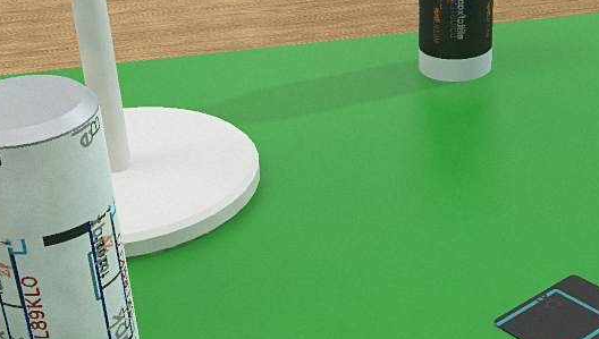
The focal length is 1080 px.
- Any idea how far the point at <482, 54> is from the can at <49, 253>?
[A] 72.9 cm [B] 136.6 cm [C] 38.9 cm
- C
- Which is more close to camera, the can at <49, 253> or the point at <597, 306>?
[A] the can at <49, 253> [B] the point at <597, 306>
- A
- How far off is the point at <225, 130> from the point at <83, 176>?
[A] 25.2 cm [B] 52.2 cm [C] 12.2 cm [D] 108.0 cm
- A
- Which would the camera see as farther away: the point at <83, 176> or the point at <225, 130>?
[A] the point at <225, 130> [B] the point at <83, 176>
- A
- Tell me if the point at <480, 306> is beyond 29 cm from the camera.
[A] Yes [B] No
- A
- Please tell me the depth of the point at <482, 54> as seen from the camera.
[A] 68.6 cm [B] 32.8 cm [C] 15.7 cm [D] 7.5 cm
- A
- Estimate how far from the lens the point at <184, 163> is.
[A] 221.8 cm [B] 113.6 cm [C] 58.2 cm
- C
